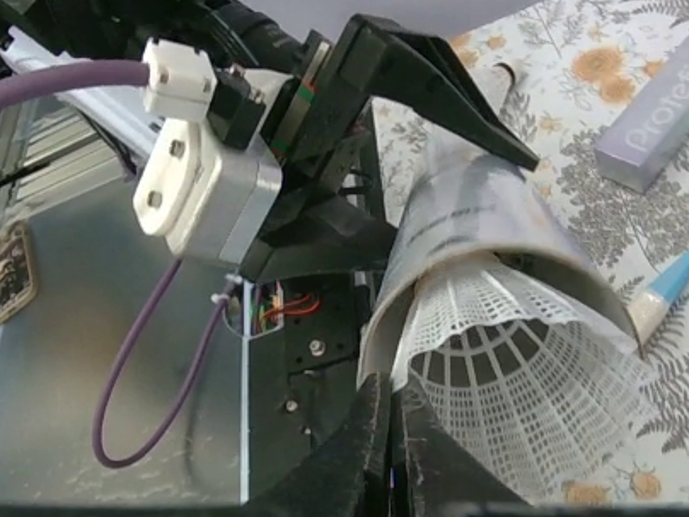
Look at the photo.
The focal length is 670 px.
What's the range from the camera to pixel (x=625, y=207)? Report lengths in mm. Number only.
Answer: 529
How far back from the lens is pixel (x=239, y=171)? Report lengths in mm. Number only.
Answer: 214
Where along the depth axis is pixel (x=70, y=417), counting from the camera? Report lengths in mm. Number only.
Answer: 682
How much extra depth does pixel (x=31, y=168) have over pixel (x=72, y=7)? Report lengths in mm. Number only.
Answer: 711
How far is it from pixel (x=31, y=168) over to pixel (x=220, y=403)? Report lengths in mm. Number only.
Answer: 562
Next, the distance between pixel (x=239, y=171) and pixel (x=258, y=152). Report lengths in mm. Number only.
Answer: 12
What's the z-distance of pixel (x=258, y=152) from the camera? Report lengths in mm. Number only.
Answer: 222
